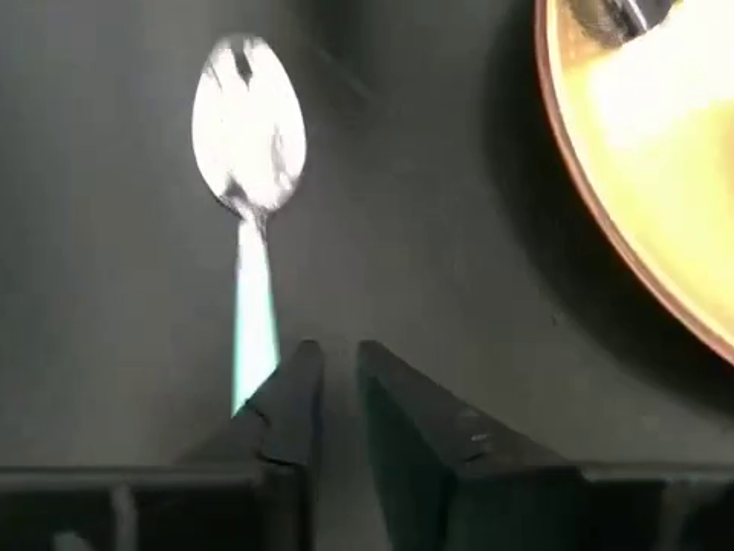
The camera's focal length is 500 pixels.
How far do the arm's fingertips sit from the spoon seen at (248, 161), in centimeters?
About 9.4cm
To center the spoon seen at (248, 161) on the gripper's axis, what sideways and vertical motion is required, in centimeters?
2.7cm to the left / 3.5cm up
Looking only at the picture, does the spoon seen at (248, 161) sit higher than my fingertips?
Yes
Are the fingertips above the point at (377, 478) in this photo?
Yes
